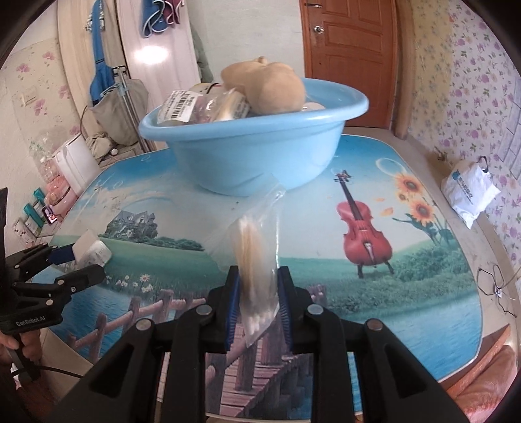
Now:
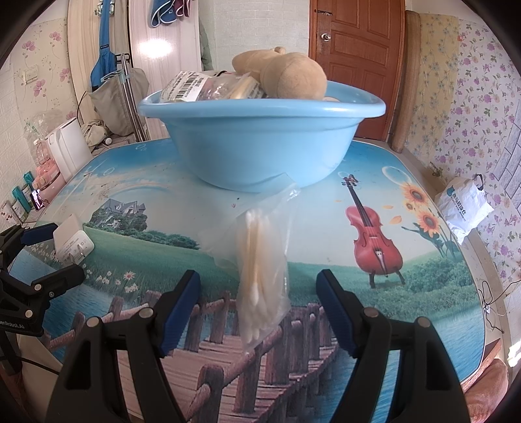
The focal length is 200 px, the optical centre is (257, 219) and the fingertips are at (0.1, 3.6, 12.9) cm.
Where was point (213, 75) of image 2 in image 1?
[204, 90]
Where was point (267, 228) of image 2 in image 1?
[258, 232]
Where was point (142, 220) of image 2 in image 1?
[153, 228]
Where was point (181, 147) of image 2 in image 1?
[180, 160]
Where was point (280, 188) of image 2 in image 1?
[269, 192]
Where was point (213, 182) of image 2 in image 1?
[213, 189]
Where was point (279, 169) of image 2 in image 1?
[270, 173]
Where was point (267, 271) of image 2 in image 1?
[259, 270]
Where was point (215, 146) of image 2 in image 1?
[210, 159]
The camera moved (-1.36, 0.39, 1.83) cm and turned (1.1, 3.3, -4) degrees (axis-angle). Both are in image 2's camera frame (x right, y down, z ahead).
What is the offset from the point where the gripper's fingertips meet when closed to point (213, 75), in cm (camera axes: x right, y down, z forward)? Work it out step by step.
Match in image 1: (204, 90)
Lens distortion: too large to triangulate
Depth ≈ 16.7 cm
Right of the camera ≈ -4.7 cm
Down from the camera ≈ -15.2 cm
From the fingertips = (right, down, depth) - fingertips = (-4.7, -15.2, 16.7) - (0.1, 3.6, 12.9) = (-4.8, -18.8, 3.8) cm
Between the fingers? no
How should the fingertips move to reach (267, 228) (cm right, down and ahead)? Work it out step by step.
Match in image 1: (258, 232)
Lens distortion: small
Without the rotation = (258, 232) rotated by (-1.1, -3.3, 4) degrees = (245, 236)
Disparity in x = 245 - 267 = -22 px
Pixels from centre = 245 - 257 = -12 px
Depth = (focal length * move right - pixels from centre * move ahead) / disparity = (200 * (-1.36) - (-12) * 1.83) / (-22) = (-272 - (-21.96)) / (-22) = -250.04 / (-22) = 11.4 cm
Right of the camera = (x - centre x) * depth / focal length = (267 - 257) * 11.4 / 200 = 0.6 cm
Down from the camera = (y - centre y) * depth / focal length = (228 - 219) * 11.4 / 200 = 0.5 cm
From the fingertips = (right, down, depth) - fingertips = (0.6, 0.5, 11.4) - (0.1, 3.6, 12.9) = (0.5, -3.1, -1.5) cm
Between the fingers? no
